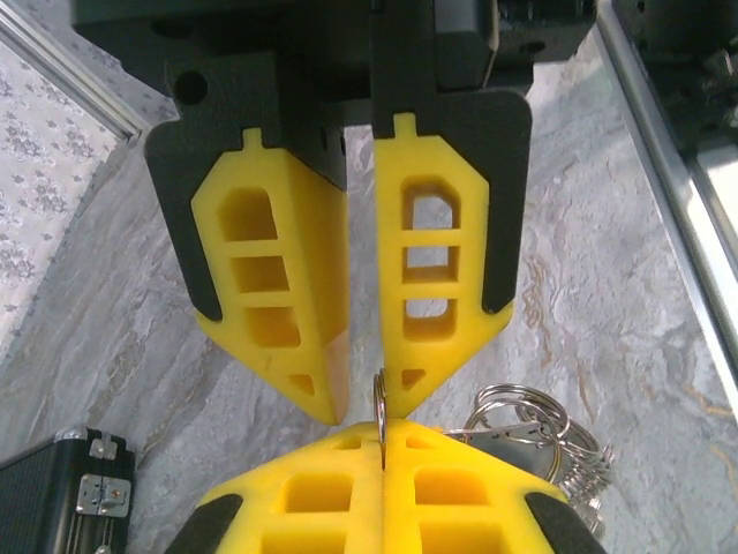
Where does the black case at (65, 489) sit relative to the end effector, in its frame, along all three axes?
Left by 218 mm / down by 195 mm / forward by 146 mm.
